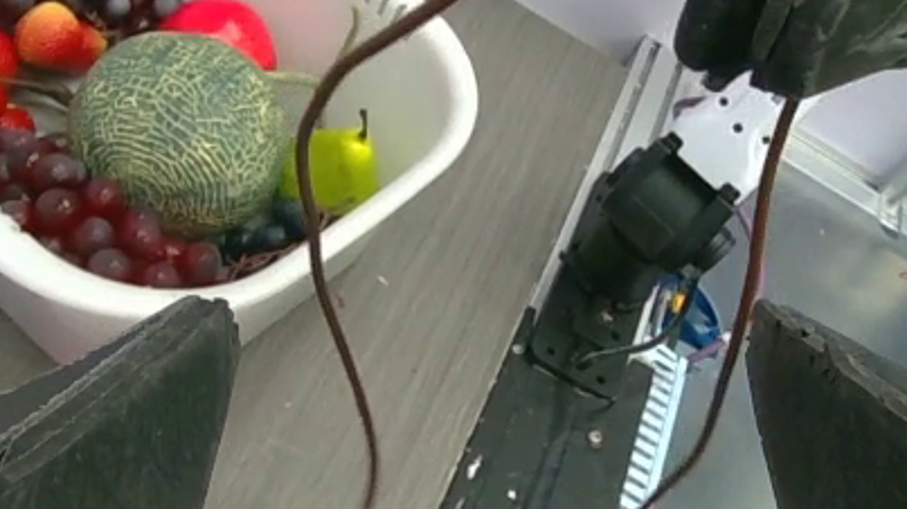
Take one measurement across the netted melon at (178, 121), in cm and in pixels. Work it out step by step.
True span ≈ 11.3 cm
Endpoints: (100, 64), (274, 192)
Span in the image = √((274 − 100)² + (192 − 64)²) = 216 px
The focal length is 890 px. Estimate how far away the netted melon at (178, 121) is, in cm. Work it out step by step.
Distance from the camera = focal length × true span ÷ span in the image = 890 × 11.3 ÷ 216 = 46.6 cm
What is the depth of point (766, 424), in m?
0.137
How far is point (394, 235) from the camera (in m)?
0.618
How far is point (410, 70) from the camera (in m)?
0.541
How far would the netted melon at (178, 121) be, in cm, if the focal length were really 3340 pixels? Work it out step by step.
Distance from the camera = focal length × true span ÷ span in the image = 3340 × 11.3 ÷ 216 = 174.7 cm
